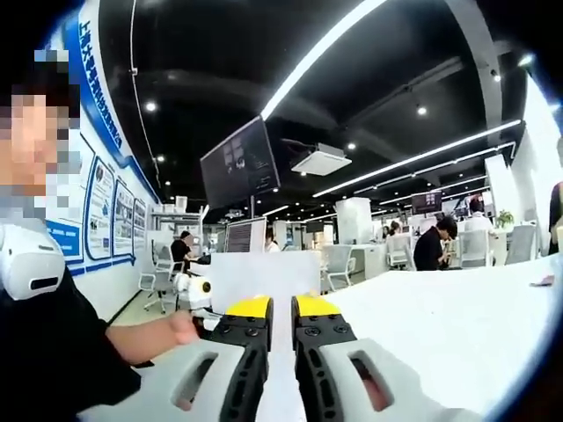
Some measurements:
The camera's distance to pixel (149, 197) comes out to 376 cm.
The estimated depth of pixel (216, 315) from the camera is 29 cm.
The distance of pixel (149, 197) from pixel (369, 201) is about 636 cm.
